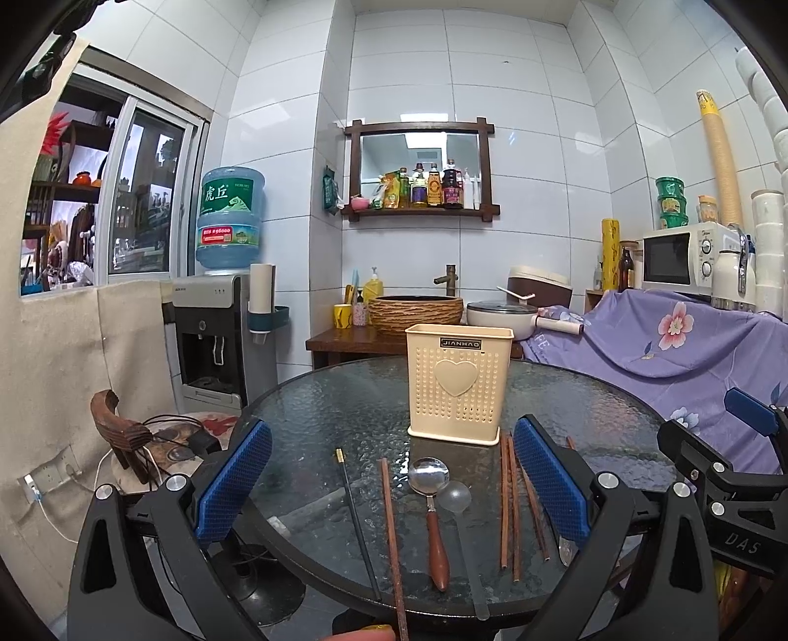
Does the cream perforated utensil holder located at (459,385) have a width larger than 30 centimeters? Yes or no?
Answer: no
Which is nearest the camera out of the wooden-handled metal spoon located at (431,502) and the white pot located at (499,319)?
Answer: the wooden-handled metal spoon
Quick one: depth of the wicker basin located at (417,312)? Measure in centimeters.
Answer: 105.7 centimeters
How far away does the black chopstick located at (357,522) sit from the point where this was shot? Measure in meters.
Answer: 0.245 meters
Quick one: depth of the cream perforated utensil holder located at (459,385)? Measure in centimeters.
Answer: 38.3 centimeters
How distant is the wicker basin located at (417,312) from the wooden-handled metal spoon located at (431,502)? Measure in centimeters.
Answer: 82.0 centimeters
